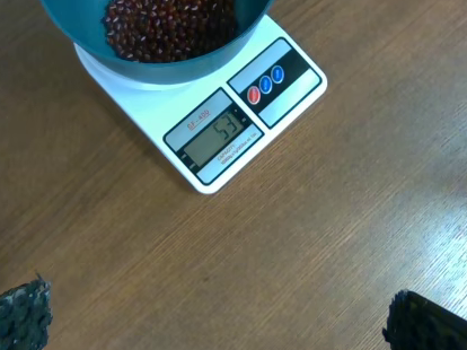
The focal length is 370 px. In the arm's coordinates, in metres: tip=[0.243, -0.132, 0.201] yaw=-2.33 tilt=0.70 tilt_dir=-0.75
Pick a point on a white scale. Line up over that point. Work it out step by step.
White scale: at (210, 120)
Where the gripper would land: (225, 281)
Error right in the image ≈ -0.013 m
Error up in the image ≈ 0.133 m
Image right, in the arm's axes = (cos(yaw), sin(yaw)) = (cos(-2.33), sin(-2.33)) = (-0.688, -0.725)
Image up, in the arm's axes = (-sin(yaw), cos(yaw)) = (0.725, -0.688)
Move = error right × image right + error up × image up = -0.013 × (-0.688, -0.725) + 0.133 × (0.725, -0.688) = (0.105, -0.082) m
Target = tip + move = (0.243, -0.132) + (0.105, -0.082) = (0.348, -0.214) m
Distance to move = √(0.105² + (-0.082)²) = 0.133 m
Lined up before the move (within 0.02 m)? 0.133 ≥ 0.02, so no
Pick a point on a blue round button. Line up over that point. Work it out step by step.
Blue round button: at (278, 71)
Where the gripper would land: (225, 281)
Error right in the image ≈ 0.046 m
Error up in the image ≈ 0.178 m
Image right, in the arm's axes = (cos(yaw), sin(yaw)) = (cos(-2.33), sin(-2.33)) = (-0.688, -0.725)
Image up, in the arm's axes = (-sin(yaw), cos(yaw)) = (0.725, -0.688)
Move = error right × image right + error up × image up = 0.046 × (-0.688, -0.725) + 0.178 × (0.725, -0.688) = (0.097, -0.156) m
Target = tip + move = (0.243, -0.132) + (0.097, -0.156) = (0.340, -0.288) m
Distance to move = √(0.097² + (-0.156)²) = 0.184 m
Lined up before the move (within 0.02 m)? 0.184 ≥ 0.02, so no
